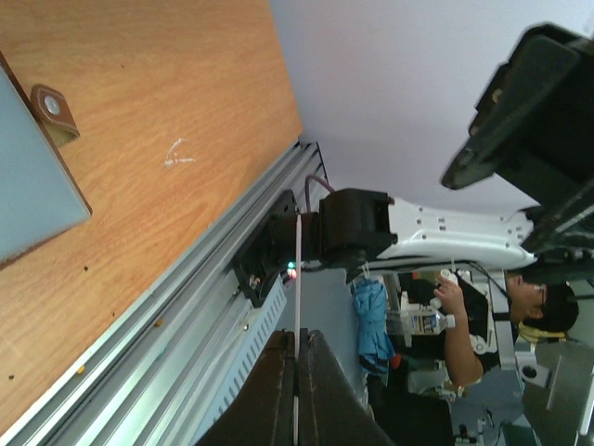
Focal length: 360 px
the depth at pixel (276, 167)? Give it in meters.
0.542m.

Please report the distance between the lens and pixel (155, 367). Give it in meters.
0.278m.

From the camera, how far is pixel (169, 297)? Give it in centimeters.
30.8cm.

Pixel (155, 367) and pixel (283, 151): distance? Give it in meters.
0.383m.

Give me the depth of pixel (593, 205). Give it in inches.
4.6in.

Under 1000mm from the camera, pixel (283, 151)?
Yes.

